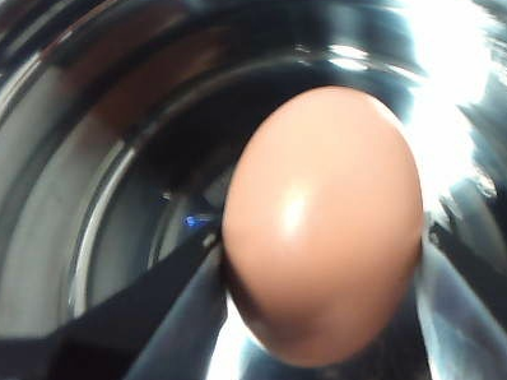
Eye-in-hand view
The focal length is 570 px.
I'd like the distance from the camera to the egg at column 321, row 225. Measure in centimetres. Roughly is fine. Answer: Approx. 10 centimetres.
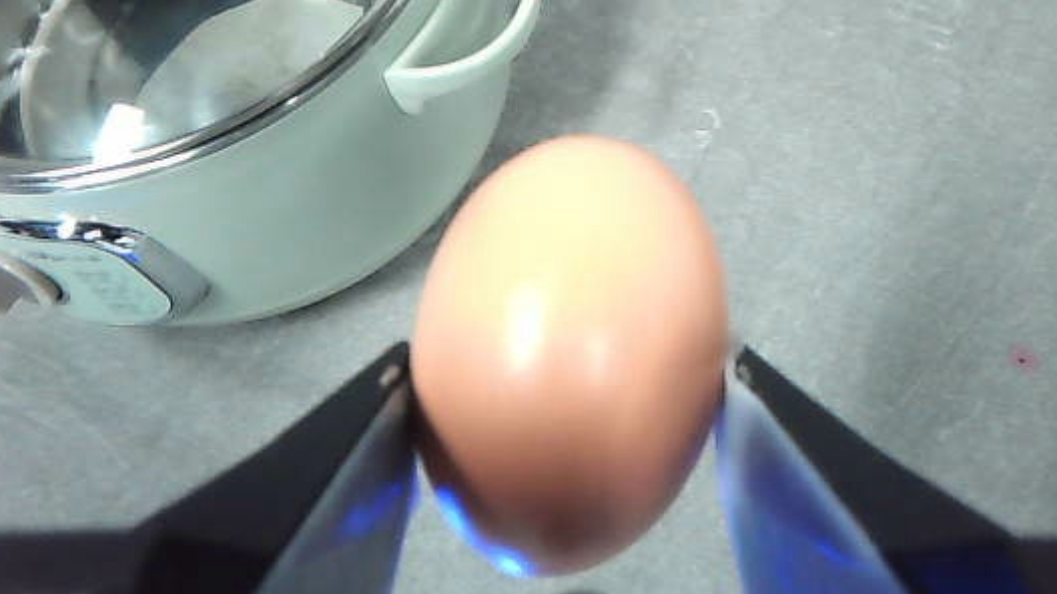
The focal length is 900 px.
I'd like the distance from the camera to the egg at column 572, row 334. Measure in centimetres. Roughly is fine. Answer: Approx. 10 centimetres.
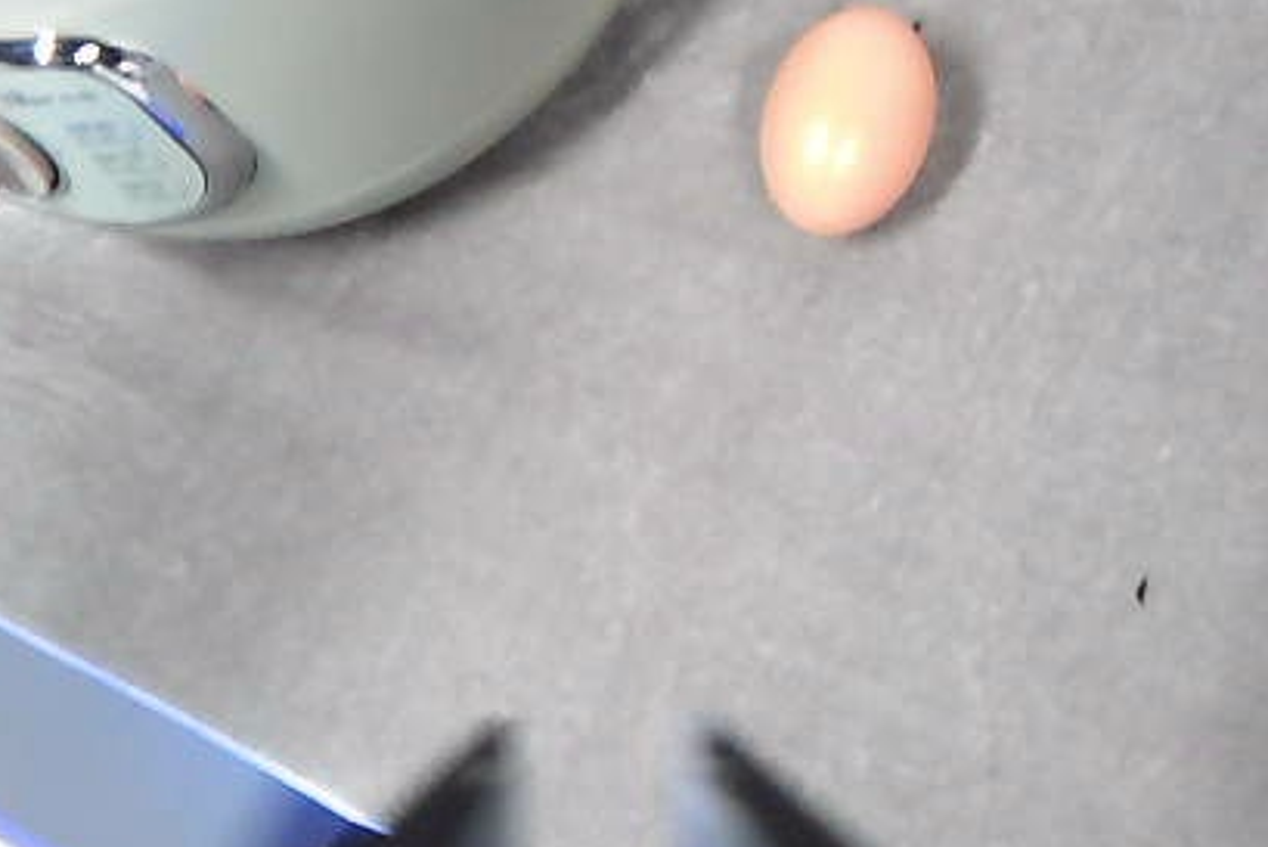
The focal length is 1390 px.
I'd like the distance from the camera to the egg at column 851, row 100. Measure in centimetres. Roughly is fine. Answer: Approx. 34 centimetres.
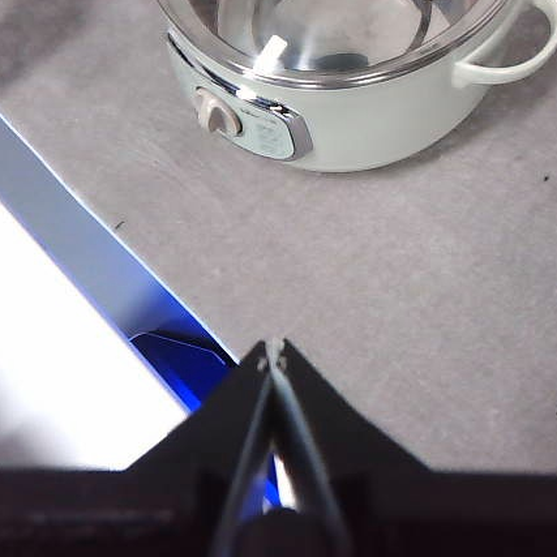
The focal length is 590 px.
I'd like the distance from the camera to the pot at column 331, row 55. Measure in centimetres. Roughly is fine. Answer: Approx. 45 centimetres.
